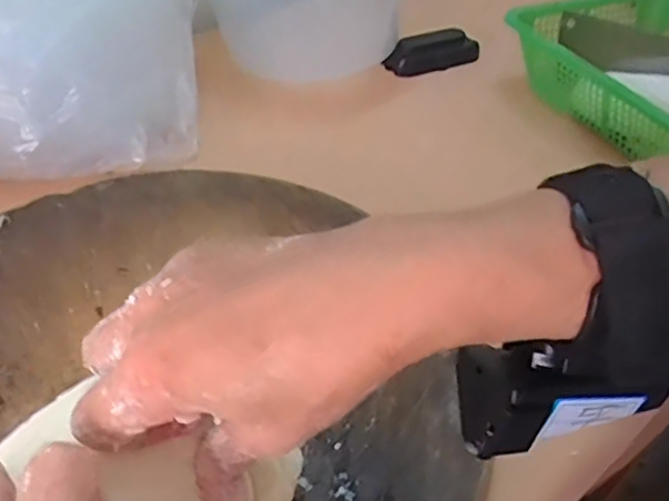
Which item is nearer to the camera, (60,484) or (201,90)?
(60,484)

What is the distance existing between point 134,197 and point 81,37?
0.132 meters

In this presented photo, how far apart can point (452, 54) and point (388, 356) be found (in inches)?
22.87

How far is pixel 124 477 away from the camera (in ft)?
0.757

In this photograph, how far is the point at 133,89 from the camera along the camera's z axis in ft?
1.755

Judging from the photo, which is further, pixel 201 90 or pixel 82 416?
pixel 201 90

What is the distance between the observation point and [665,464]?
104.9 cm

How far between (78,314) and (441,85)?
44.9 cm

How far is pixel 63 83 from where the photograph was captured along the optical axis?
0.498 metres

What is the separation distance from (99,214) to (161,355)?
0.285m

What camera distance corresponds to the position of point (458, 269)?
0.635 feet

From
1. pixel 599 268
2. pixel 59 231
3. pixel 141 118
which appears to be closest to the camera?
pixel 599 268

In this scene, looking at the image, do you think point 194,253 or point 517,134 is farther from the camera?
point 517,134

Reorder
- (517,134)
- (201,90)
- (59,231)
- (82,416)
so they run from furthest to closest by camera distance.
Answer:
(201,90) > (517,134) > (59,231) > (82,416)

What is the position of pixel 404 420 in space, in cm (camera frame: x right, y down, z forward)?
(3.7, 8.9, 34.9)

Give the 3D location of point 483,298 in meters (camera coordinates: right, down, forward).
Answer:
(0.043, 0.014, 0.191)

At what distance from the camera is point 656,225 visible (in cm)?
19.1

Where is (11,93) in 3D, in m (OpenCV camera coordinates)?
(-0.234, -0.114, 0.488)

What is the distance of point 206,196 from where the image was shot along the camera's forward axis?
0.475 m

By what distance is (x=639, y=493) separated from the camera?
43.36 inches

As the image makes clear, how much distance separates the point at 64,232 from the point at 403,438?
0.260m

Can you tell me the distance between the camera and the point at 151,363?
199mm

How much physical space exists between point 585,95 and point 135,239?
43.3cm
